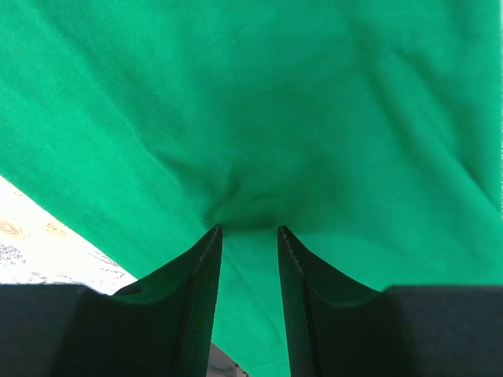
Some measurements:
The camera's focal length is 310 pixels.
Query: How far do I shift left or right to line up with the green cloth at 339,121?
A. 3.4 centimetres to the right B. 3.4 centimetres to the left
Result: A.
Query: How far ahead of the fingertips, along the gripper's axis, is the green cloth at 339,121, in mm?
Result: 13 millimetres.
